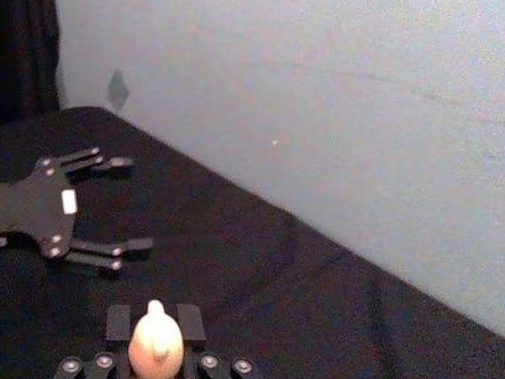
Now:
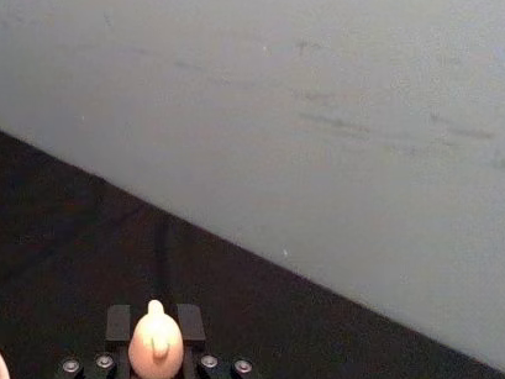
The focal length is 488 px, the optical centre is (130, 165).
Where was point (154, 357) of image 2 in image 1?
moved
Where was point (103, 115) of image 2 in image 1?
[302, 144]
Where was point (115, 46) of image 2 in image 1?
[333, 68]
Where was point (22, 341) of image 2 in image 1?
out of view
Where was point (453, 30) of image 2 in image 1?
out of view
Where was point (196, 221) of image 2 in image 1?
[414, 280]
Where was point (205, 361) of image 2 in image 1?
on the gripper
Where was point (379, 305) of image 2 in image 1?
out of view
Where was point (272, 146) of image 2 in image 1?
out of view
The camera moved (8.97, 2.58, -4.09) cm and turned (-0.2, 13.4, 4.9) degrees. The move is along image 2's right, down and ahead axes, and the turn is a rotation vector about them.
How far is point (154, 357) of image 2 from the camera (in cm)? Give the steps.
Same point in image 1: it moved, so can't triangulate
Estimated depth ≈ 13.6 cm
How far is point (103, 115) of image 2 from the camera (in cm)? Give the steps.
Same point in image 1: (302, 144)
Lens distortion: small
With the camera's turn undone = (302, 144) rotated by (0.2, -13.4, -4.9) degrees = (179, 134)
Disparity in x = 179 - 103 = 76 px
Pixels from centre = 179 - 130 = 49 px
Depth = (focal length · move right - pixels from centre · move ahead) / disparity = (488 · 8.97 - 49 · (-4.09)) / 76 = (4377.36 - (-200.41)) / 76 = 4577.77 / 76 = 60.2 cm
